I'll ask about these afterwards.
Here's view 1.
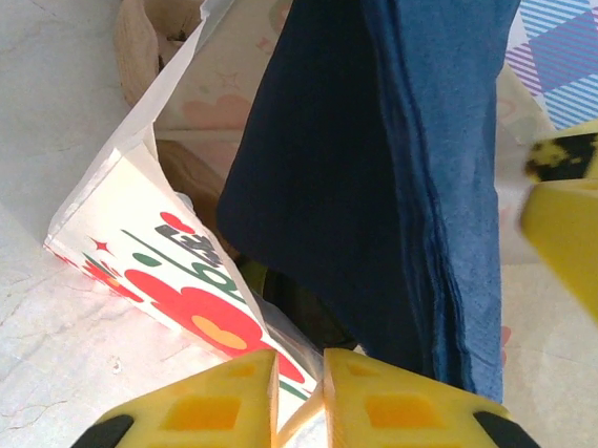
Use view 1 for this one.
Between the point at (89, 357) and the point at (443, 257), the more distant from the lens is the point at (89, 357).
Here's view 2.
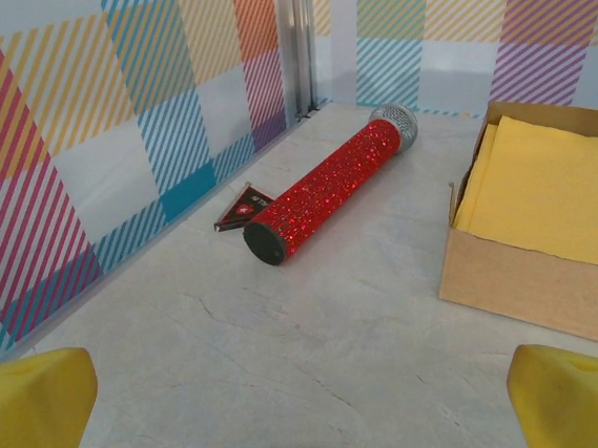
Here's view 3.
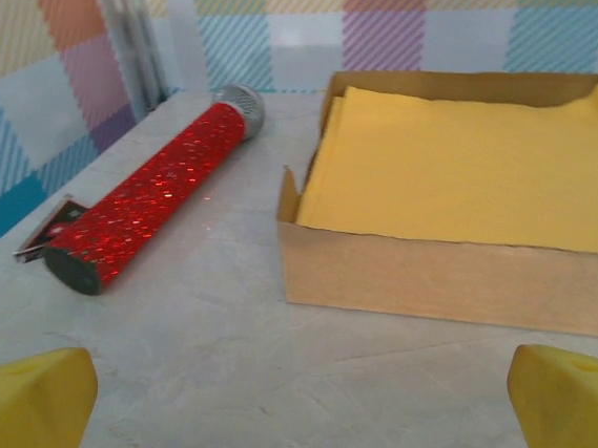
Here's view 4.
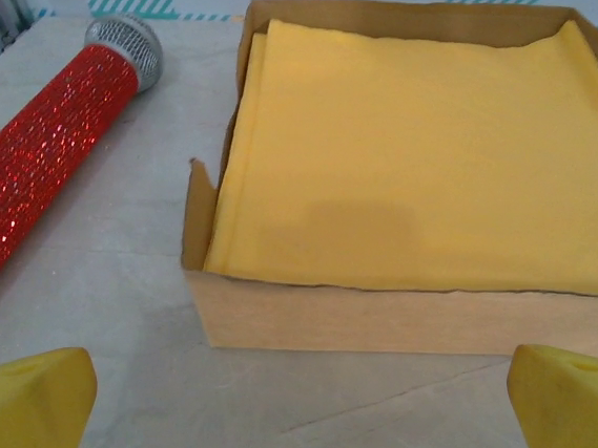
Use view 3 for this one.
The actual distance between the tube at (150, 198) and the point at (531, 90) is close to 298mm.
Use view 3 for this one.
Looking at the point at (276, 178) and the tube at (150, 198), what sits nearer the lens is the tube at (150, 198).
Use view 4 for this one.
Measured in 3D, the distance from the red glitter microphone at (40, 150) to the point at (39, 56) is 180mm.
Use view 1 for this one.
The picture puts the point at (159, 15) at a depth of 300mm.
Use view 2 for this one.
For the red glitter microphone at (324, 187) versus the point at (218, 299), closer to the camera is the point at (218, 299).
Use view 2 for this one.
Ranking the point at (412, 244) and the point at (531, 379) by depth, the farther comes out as the point at (412, 244).
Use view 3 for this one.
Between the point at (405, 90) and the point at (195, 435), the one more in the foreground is the point at (195, 435).
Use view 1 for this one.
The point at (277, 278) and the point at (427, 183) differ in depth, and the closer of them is the point at (427, 183).
